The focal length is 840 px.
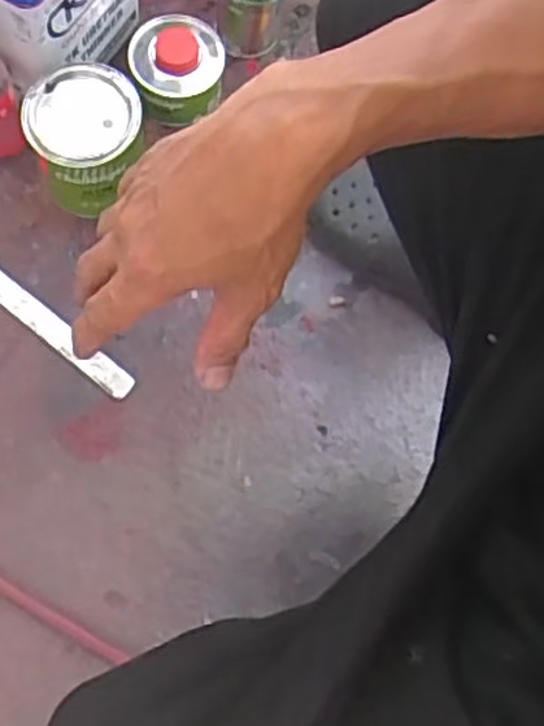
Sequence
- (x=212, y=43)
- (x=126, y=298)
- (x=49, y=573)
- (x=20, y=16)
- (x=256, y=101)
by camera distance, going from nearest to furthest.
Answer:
1. (x=256, y=101)
2. (x=126, y=298)
3. (x=20, y=16)
4. (x=49, y=573)
5. (x=212, y=43)

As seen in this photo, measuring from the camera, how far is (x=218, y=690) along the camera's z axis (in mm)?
537

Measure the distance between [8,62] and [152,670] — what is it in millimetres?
569

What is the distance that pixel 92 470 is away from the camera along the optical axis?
80.2cm

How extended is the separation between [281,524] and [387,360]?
0.641 feet

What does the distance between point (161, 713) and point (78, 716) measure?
57 mm

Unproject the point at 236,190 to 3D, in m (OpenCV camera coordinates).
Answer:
(-0.015, -0.075, 0.356)

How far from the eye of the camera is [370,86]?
349mm

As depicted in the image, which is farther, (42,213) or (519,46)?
(42,213)

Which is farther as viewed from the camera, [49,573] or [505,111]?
[49,573]

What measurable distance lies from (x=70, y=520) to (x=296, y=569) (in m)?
0.212

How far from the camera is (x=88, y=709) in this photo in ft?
1.829

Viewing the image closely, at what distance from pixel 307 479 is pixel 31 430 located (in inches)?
10.52

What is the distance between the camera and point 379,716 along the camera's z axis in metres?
0.516

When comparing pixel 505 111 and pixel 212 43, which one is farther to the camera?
pixel 212 43

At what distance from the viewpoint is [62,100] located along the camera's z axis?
754 mm

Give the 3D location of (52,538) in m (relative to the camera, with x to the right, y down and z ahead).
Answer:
(-0.201, 0.158, 0.785)

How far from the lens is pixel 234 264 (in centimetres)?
37.6

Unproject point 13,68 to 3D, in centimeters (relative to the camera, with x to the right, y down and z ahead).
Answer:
(-25.8, -29.4, 79.5)

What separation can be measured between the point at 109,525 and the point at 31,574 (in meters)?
0.080

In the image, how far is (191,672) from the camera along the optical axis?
55.4 cm

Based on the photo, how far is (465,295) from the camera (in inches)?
19.43

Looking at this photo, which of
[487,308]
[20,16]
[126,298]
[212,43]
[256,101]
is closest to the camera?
[256,101]
